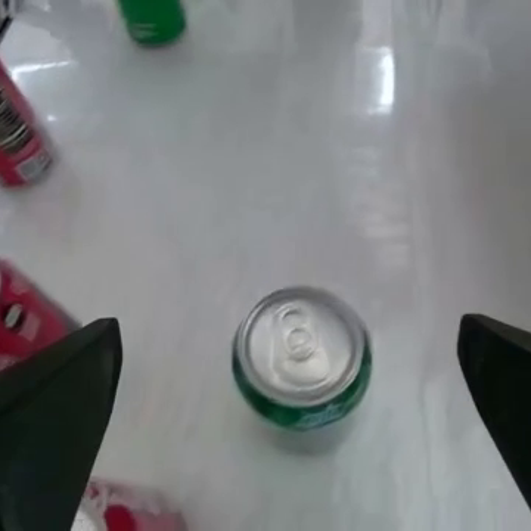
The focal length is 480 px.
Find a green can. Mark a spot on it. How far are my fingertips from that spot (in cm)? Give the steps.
Where the fingertips would meet: pixel (291, 347), depth: about 10.9 cm
Green can: pixel (301, 356), depth: about 20.7 cm
Ahead = object depth - fingertip depth = 20.7 - 10.9 = 9.8 cm
Right of the fingertips: about 1.4 cm
Down from the fingertips: about 2.1 cm
Total distance = sqrt(ahead^2 + right^2 + down^2) = sqrt(9.8^2 + 1.4^2 + 2.1^2) = 10.1 cm
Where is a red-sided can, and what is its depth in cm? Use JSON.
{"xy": [121, 508], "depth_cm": 19.3}
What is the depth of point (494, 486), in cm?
28.3
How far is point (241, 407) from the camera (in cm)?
32.1
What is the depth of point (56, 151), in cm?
45.5
